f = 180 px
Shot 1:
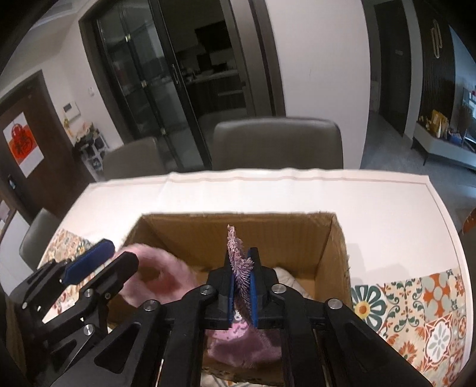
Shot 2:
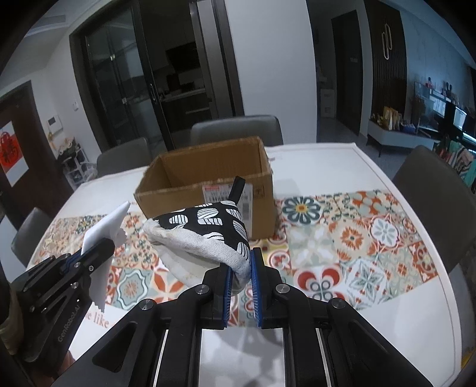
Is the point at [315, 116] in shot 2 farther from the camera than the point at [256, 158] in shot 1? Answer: Yes.
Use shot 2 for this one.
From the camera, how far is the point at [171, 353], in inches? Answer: 1.7 inches.
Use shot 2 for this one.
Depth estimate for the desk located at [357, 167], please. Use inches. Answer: 19.4 inches.
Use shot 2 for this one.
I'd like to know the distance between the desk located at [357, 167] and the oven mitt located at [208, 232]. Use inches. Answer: 22.1 inches.
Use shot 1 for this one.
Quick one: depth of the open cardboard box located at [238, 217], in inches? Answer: 7.2 inches.
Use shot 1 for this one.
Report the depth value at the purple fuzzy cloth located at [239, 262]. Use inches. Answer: 3.9 inches.
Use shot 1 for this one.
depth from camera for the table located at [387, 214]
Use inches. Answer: 11.6 inches.
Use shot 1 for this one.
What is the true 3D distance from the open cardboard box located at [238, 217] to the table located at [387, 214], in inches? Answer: 13.0 inches.
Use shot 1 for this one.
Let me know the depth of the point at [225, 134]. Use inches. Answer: 19.4 inches.
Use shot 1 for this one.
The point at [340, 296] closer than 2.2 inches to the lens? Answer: No.
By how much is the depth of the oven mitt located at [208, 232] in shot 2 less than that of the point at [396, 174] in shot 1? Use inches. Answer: 9.5 inches.
